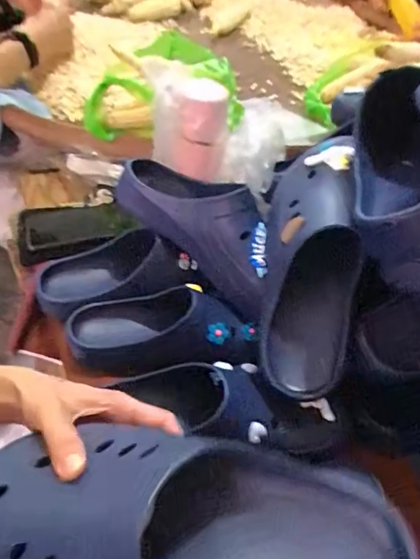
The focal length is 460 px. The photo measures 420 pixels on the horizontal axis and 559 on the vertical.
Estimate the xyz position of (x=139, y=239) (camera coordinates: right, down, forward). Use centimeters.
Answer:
(-9.7, -5.4, 63.1)

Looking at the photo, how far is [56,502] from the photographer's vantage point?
283mm

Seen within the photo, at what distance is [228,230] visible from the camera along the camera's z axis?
0.534 meters

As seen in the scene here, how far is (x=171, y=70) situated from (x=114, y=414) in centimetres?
67.9

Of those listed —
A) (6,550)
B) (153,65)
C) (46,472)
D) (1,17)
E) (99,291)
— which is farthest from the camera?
(1,17)

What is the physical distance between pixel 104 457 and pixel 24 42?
92.2 centimetres

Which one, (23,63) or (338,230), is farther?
(23,63)

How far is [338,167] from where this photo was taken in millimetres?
501

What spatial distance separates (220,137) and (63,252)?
0.285 m

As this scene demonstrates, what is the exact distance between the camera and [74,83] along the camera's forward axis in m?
1.070

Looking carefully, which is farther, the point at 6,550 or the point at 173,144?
the point at 173,144

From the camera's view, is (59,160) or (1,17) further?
(1,17)

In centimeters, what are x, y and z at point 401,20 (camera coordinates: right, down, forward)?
(50.8, -68.7, 121.5)

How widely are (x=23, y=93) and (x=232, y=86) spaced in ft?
1.471

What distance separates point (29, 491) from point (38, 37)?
1268 mm

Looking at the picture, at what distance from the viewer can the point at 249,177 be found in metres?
0.596

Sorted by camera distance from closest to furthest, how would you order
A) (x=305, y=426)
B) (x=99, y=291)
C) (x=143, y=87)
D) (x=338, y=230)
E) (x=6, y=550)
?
(x=6, y=550)
(x=338, y=230)
(x=305, y=426)
(x=99, y=291)
(x=143, y=87)

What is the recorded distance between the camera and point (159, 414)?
36.1cm

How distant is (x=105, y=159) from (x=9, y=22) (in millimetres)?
823

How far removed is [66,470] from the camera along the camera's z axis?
11.53 inches

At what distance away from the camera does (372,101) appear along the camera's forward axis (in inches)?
17.70

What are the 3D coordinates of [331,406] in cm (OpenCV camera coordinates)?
(12.9, 13.5, 48.0)

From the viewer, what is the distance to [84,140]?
2.557ft
